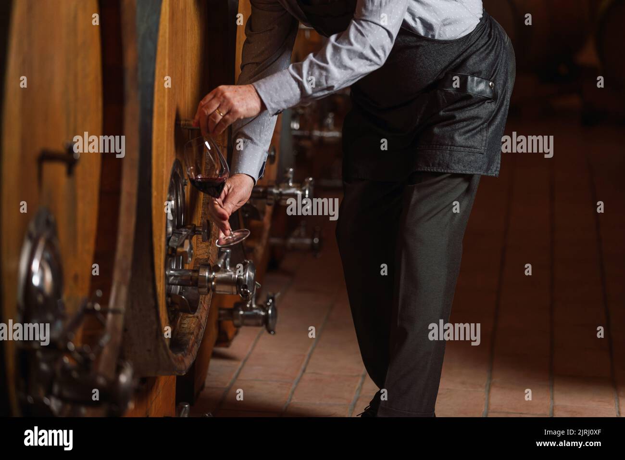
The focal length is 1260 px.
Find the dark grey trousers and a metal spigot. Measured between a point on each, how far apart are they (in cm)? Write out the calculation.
Dark grey trousers: at (409, 280), depth ≈ 269.9 cm
Metal spigot: at (218, 277), depth ≈ 265.0 cm
Offset in the image plane ≈ 40.6 cm
Depth offset = 269.9 - 265.0 = 4.9 cm
Straight-line distance = √(offset in the image plane² + depth offset²) = √(40.6² + 4.9²) = 40.9 cm
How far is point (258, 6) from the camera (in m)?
2.780
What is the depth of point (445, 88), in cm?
264.9
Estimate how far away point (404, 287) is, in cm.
270.2
